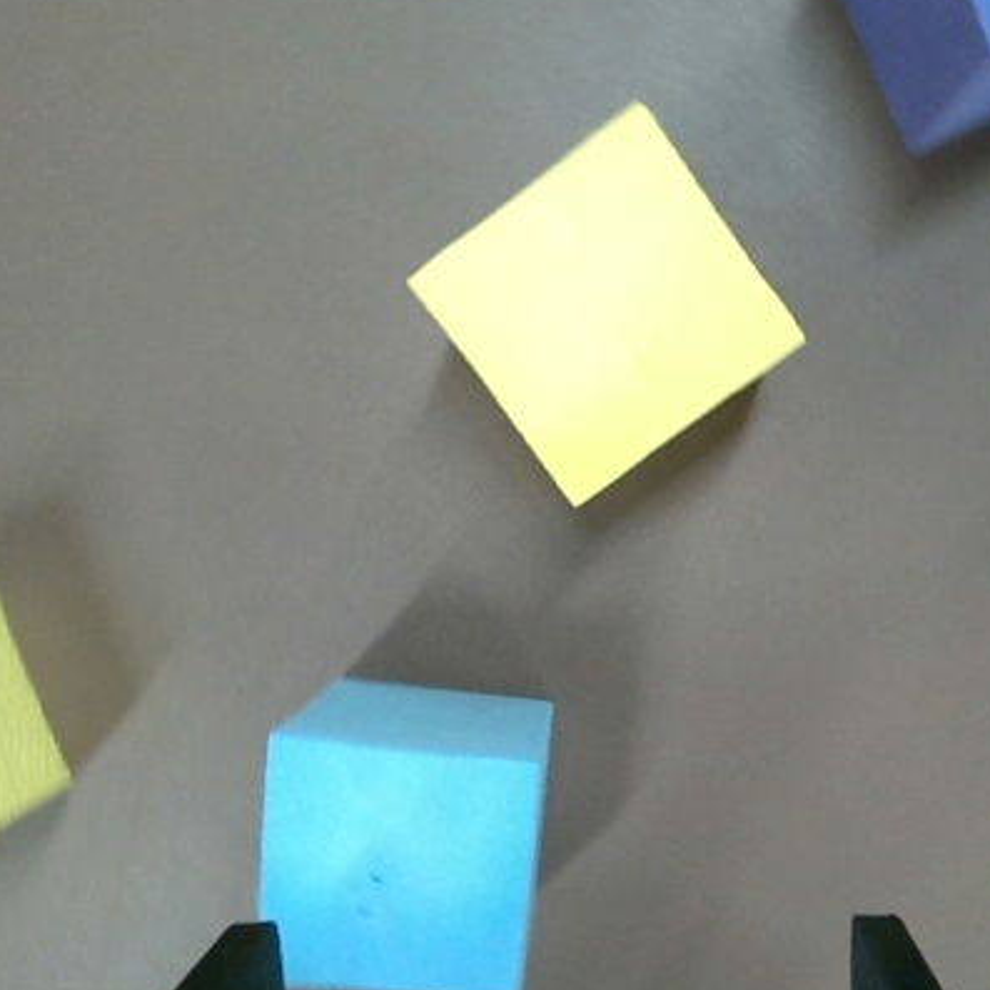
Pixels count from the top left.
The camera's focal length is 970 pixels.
**The yellow block at pixel (607,305): offset from the fingertips, in the hand frame? Roughly is fine.**
6 mm right / 113 mm up / 50 mm forward

**The blue block at pixel (402,836) within 150 mm of the fingers' ends?**
Yes

